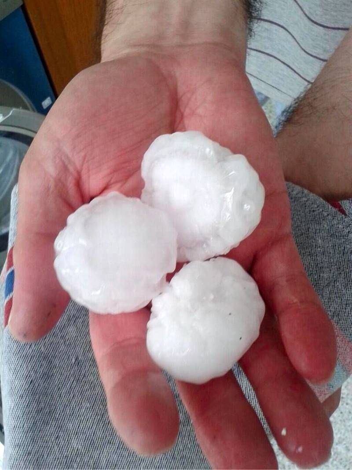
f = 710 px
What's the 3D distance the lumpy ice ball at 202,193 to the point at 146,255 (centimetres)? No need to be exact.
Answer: 3 centimetres
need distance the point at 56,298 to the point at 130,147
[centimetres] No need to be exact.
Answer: 7 centimetres
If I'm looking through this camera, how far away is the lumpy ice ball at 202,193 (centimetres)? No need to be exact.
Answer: 26 centimetres
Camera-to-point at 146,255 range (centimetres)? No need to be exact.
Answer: 24 centimetres
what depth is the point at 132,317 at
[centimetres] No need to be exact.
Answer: 25 centimetres
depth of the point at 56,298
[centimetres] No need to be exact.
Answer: 24 centimetres
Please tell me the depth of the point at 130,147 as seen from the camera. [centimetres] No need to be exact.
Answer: 28 centimetres
